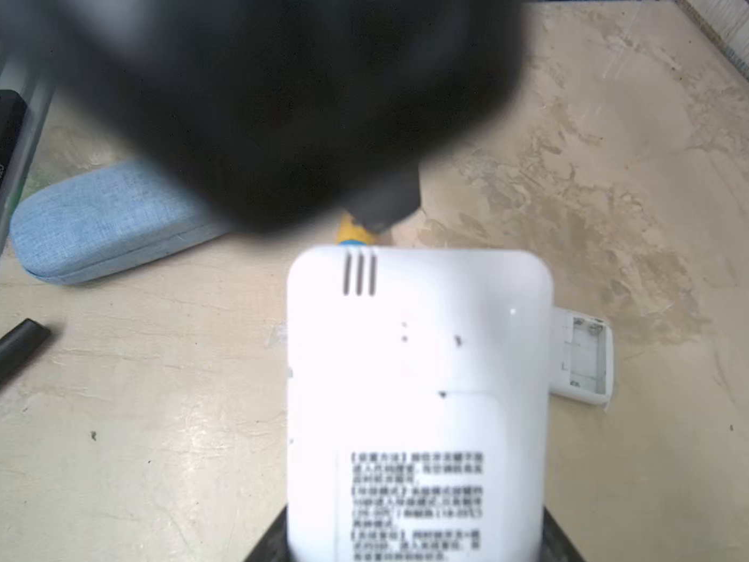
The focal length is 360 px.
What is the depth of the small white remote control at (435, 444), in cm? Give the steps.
Actual size ≈ 5.0 cm
Opposite edges: (286, 444), (546, 444)
Size in the image = 546 - 286 = 260 px
Distance = focal length * actual size / size in the image = 360 * 5.0 / 260 = 6.9 cm
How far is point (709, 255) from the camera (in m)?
0.294
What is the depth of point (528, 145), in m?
0.332
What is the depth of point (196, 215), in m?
0.233
